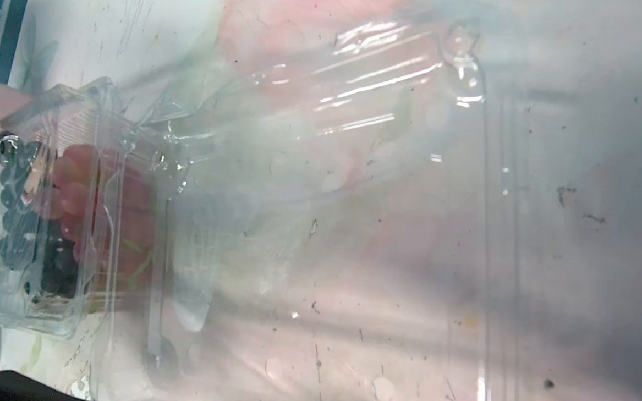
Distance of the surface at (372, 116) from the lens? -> 18.7 cm
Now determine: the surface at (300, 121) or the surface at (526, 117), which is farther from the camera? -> The surface at (300, 121)
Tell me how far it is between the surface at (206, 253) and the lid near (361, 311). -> 11.0 cm
